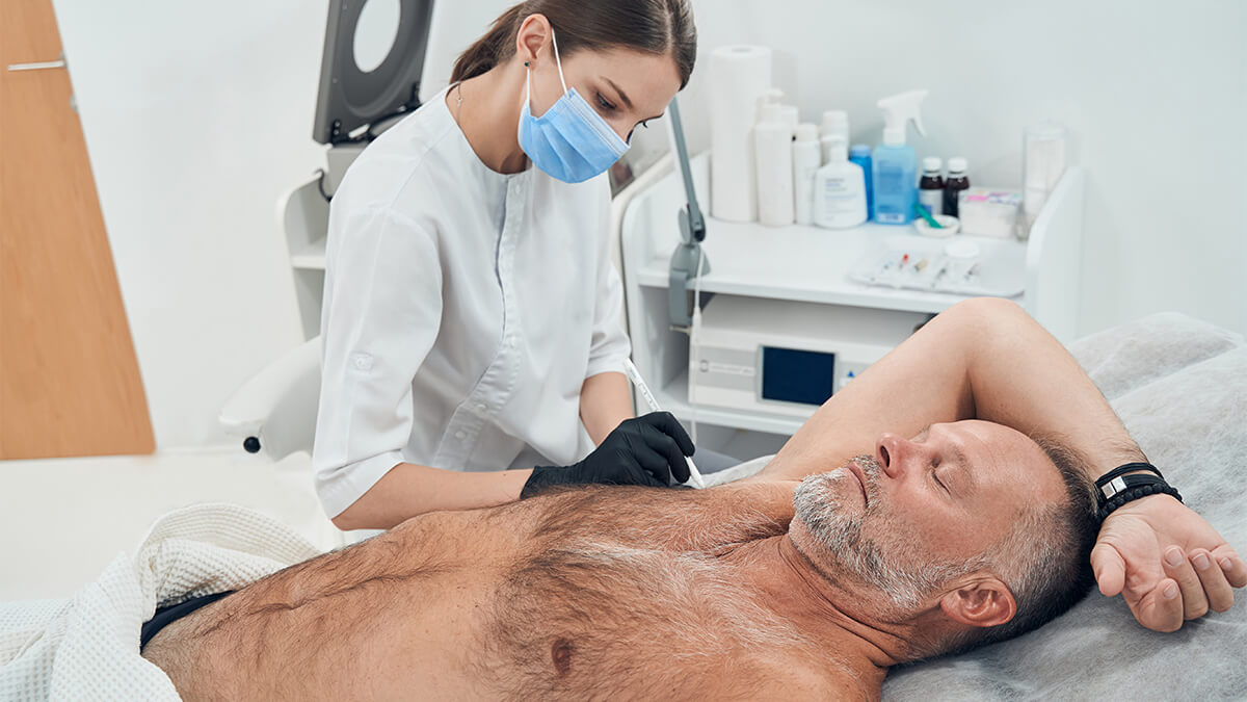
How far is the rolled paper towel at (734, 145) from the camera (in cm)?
206.4
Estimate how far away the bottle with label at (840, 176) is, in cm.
203.5
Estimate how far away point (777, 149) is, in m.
2.045
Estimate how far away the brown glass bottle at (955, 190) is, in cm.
201.4
